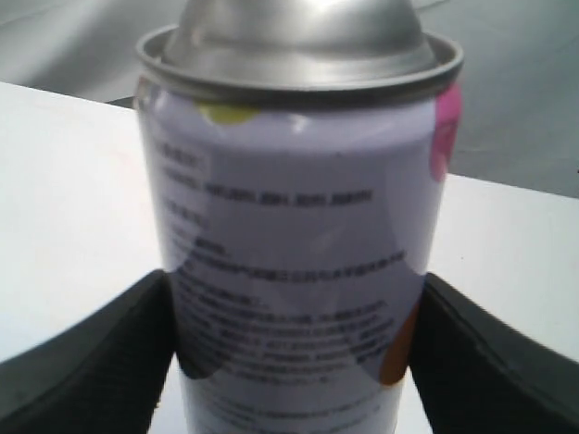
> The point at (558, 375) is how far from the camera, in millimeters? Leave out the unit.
76
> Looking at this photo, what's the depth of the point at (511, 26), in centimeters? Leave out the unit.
63.0
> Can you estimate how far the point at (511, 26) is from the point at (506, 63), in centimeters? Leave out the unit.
5.2
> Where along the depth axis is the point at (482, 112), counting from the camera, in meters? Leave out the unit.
0.707
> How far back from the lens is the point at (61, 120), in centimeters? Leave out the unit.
52.9
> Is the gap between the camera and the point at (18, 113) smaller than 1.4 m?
Yes
